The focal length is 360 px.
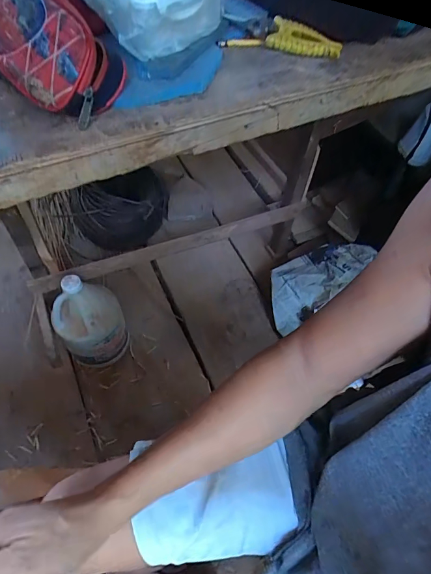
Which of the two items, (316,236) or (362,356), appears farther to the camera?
(316,236)

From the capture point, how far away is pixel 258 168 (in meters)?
1.353

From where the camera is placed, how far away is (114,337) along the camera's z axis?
0.867m

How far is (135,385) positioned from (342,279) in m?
0.627

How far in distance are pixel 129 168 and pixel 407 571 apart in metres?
0.456

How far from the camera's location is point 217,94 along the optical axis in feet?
1.417

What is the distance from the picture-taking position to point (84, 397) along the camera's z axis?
891 mm

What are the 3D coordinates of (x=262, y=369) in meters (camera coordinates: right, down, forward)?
(0.048, 0.084, 0.366)

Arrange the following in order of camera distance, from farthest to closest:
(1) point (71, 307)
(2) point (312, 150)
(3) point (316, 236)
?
1. (3) point (316, 236)
2. (2) point (312, 150)
3. (1) point (71, 307)

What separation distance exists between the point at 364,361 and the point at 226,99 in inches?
13.13

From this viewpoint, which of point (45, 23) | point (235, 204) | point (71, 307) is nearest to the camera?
point (45, 23)

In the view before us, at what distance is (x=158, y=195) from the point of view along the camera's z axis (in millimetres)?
1129

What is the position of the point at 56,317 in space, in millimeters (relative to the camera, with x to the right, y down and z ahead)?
(-349, 66, 793)

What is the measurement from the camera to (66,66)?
0.353 metres

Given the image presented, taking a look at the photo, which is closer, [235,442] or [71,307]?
[235,442]

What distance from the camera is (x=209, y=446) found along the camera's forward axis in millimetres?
344

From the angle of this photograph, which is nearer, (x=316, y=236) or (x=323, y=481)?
(x=323, y=481)

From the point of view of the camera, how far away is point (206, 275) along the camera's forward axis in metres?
1.015

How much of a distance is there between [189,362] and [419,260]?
75.5cm

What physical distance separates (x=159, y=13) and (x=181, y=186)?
2.566 ft

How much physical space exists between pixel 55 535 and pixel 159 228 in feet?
3.252

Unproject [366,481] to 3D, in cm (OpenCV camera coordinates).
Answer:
(13.6, 17.5, 32.6)

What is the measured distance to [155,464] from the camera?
33.0 centimetres
